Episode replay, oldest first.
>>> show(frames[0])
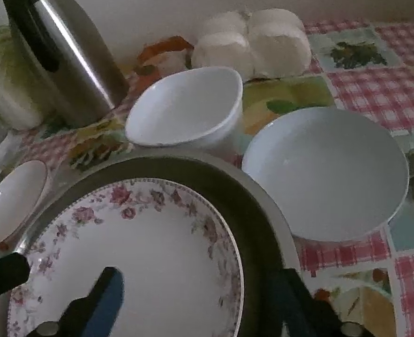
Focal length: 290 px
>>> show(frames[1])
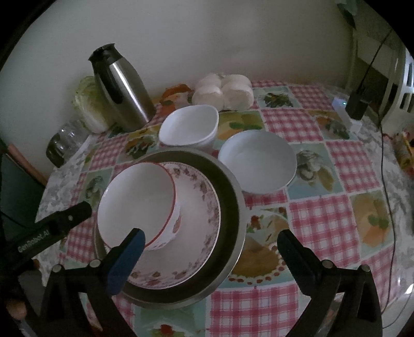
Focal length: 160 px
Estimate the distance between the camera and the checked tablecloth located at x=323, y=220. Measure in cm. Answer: The depth is 19.8 cm.
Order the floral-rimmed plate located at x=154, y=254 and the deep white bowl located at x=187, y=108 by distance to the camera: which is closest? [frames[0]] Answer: the floral-rimmed plate
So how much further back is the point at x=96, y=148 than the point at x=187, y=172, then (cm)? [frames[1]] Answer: Approximately 19.5 cm.
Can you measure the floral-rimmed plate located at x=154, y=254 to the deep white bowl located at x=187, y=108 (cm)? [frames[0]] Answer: About 14.8 cm.
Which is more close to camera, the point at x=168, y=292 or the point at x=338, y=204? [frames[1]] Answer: The point at x=168, y=292 is closest.
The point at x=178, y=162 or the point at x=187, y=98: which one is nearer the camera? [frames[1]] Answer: The point at x=178, y=162 is in front.
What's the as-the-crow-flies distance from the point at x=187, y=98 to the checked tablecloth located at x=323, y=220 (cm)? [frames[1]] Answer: It comes to 42.3 cm.
